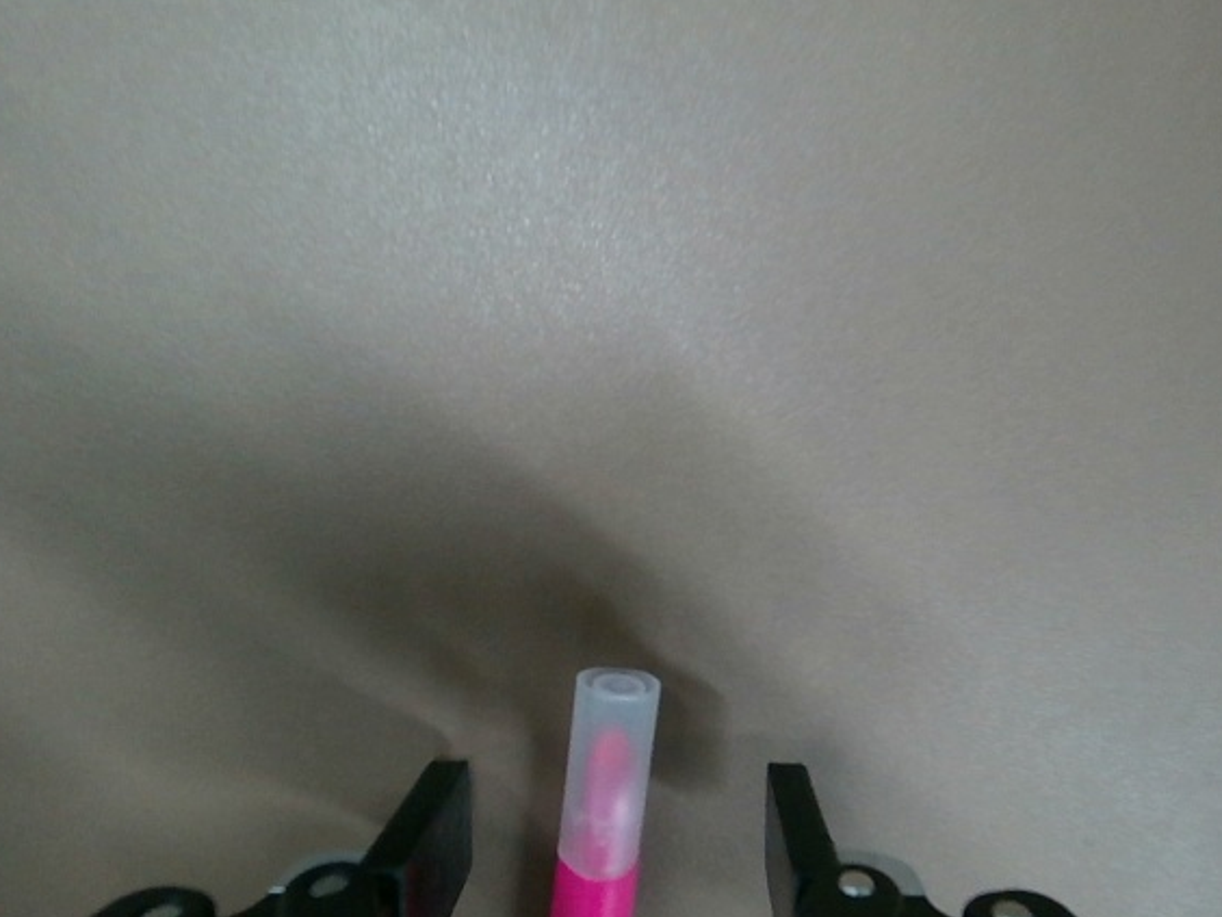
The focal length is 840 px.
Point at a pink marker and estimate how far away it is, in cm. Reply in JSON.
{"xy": [616, 701], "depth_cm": 14.1}
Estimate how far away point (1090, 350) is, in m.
0.163
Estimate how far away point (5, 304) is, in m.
0.129
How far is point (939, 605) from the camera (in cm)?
16.7
